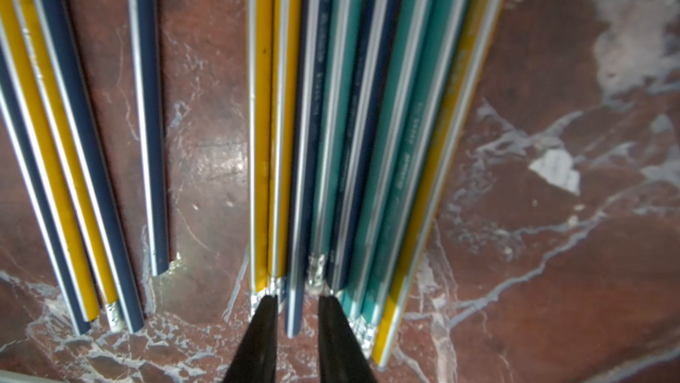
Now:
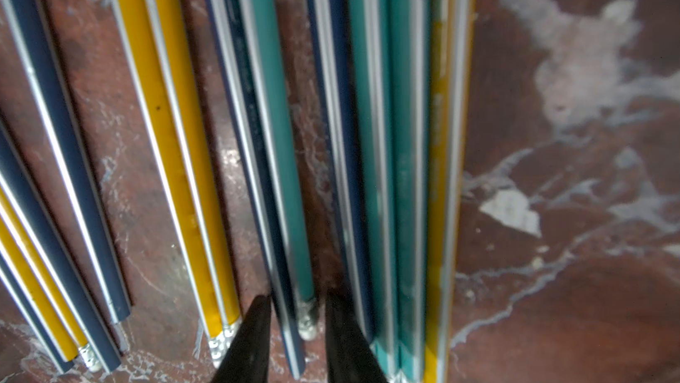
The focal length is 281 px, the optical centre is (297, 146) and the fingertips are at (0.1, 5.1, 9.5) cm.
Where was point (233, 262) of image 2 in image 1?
[288, 217]
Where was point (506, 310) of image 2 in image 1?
[539, 268]
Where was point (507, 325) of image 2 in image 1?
[538, 283]
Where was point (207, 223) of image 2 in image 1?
[279, 173]
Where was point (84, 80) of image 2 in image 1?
[176, 22]
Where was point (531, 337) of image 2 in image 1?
[558, 295]
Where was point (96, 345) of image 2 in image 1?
[125, 302]
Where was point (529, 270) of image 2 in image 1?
[565, 228]
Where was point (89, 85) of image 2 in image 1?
[179, 28]
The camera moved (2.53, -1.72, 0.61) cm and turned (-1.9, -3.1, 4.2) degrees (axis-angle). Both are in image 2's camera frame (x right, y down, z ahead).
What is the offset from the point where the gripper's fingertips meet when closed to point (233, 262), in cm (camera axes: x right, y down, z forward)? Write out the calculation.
Same point in image 1: (288, 217)
Lens distortion: small
Without the rotation = (288, 217) rotated by (1.9, 3.1, -4.2) degrees = (308, 207)
Shift in x = 308 - 233 = 75 px
Pixels from centre = 308 - 297 = 11 px
Depth = (focal length × move right - pixels from centre × move ahead) / shift = (281 × 2.53 - 11 × 0.61) / 75 = (710.93 - 6.71) / 75 = 704.22 / 75 = 9.4 cm
Right of the camera ≈ -2.1 cm
Down from the camera ≈ 3.6 cm
Offset = (right, down, depth) - fingertips = (-2.1, 3.6, 9.4) - (0.1, 5.1, 9.5) = (-2.2, -1.5, -0.1) cm
Would closing now pinch that exact spot? maybe
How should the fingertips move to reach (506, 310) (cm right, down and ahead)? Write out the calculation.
Same point in image 1: (539, 268)
Lens distortion: small
Without the rotation = (539, 268) rotated by (1.9, 3.1, -4.2) degrees = (572, 244)
Shift in x = 572 - 506 = 66 px
Pixels from centre = 572 - 297 = 275 px
Depth = (focal length × move right - pixels from centre × move ahead) / shift = (281 × 2.53 - 275 × 0.61) / 66 = (710.93 - 167.75) / 66 = 543.18 / 66 = 8.2 cm
Right of the camera ≈ 6.2 cm
Down from the camera ≈ 4.5 cm
Offset = (right, down, depth) - fingertips = (6.2, 4.5, 8.2) - (0.1, 5.1, 9.5) = (6.1, -0.6, -1.3) cm
Would closing now pinch that exact spot? no
